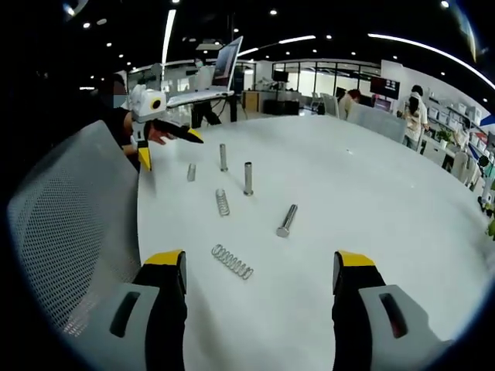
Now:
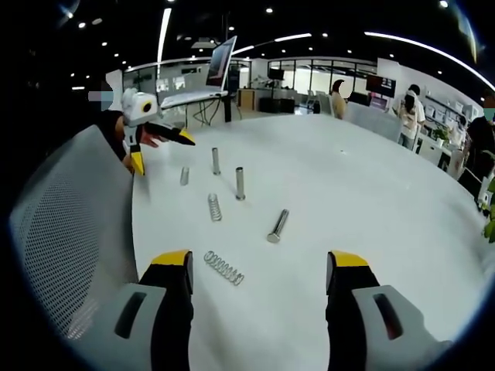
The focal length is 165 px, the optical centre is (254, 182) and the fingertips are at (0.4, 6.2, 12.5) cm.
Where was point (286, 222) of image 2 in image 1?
[295, 216]
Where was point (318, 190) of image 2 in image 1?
[325, 187]
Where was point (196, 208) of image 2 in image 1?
[204, 203]
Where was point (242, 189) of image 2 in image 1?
[250, 185]
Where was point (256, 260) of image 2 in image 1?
[265, 254]
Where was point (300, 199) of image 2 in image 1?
[307, 196]
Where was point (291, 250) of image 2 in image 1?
[299, 246]
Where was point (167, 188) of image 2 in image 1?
[174, 184]
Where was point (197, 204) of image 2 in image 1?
[204, 199]
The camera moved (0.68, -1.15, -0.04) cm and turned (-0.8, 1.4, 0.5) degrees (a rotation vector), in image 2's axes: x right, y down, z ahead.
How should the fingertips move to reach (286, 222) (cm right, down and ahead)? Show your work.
In image 1: (295, 216)
Lens distortion: small
With the camera's turn undone = (295, 216) rotated by (0.8, -1.4, -0.5) degrees = (291, 213)
Disparity in y = 213 - 222 = -9 px, too small to triangulate
Depth ≈ 23.3 cm
Right of the camera ≈ 4.8 cm
Down from the camera ≈ 5.7 cm
From the fingertips = (right, down, depth) - fingertips = (4.8, 5.7, 23.3) - (0.4, 6.2, 12.5) = (4.4, -0.5, 10.8) cm
Is that point where the fingertips would close? no
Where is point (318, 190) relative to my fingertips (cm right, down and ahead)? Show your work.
In image 1: (325, 187)
Lens distortion: small
With the camera's turn undone = (325, 187) rotated by (0.8, -1.4, -0.5) degrees = (320, 184)
Disparity in y = 184 - 190 = -6 px, too small to triangulate
Depth ≈ 30.2 cm
Right of the camera ≈ 12.4 cm
Down from the camera ≈ 1.5 cm
From the fingertips = (right, down, depth) - fingertips = (12.4, 1.5, 30.2) - (0.4, 6.2, 12.5) = (12.0, -4.7, 17.7) cm
Is that point where the fingertips would close? no
